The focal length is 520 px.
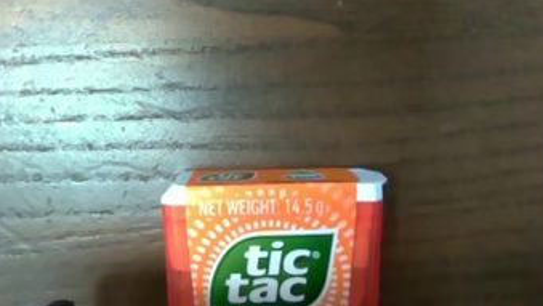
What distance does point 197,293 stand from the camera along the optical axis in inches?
3.47

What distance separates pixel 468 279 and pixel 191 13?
3.11 inches

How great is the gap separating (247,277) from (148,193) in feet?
0.093

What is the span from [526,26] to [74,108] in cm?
9.1

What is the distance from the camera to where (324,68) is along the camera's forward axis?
0.102 metres

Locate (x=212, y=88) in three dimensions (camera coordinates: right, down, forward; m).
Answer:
(-0.012, -0.013, 0.101)

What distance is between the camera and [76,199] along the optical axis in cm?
10.2

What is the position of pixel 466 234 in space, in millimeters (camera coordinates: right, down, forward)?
(41, 17, 109)

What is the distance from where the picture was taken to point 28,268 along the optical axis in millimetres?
103

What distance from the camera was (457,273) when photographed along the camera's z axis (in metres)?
0.110

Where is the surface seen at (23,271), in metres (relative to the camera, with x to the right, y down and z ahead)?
(-0.050, 0.024, 0.103)

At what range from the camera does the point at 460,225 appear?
0.108 m

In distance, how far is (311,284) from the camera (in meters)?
0.089

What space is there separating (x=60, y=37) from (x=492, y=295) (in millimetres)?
103

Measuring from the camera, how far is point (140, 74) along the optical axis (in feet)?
0.328

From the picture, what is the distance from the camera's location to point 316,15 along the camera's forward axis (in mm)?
101

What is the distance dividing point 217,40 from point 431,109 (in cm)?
4.5
